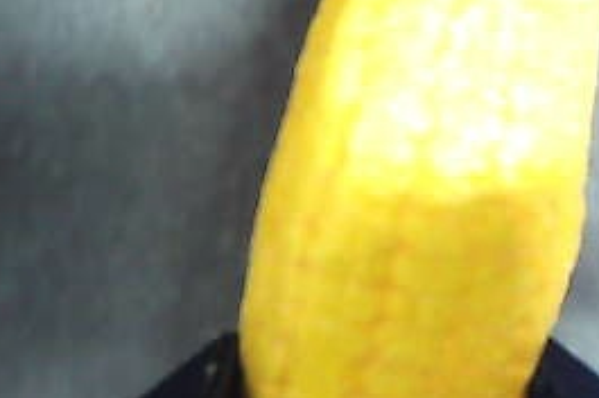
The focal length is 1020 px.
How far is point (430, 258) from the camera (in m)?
0.101
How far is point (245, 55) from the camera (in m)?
0.147
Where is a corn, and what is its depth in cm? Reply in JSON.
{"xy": [419, 215], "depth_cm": 10.0}
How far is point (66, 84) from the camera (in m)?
0.151
